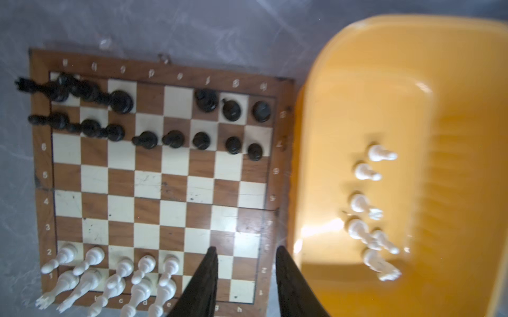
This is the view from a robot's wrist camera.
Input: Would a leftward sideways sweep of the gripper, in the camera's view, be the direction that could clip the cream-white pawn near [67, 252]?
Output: yes
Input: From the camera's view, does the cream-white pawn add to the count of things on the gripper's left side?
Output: yes
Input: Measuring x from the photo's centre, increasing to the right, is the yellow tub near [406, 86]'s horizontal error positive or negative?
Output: positive
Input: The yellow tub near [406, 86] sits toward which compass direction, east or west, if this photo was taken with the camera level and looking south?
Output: west
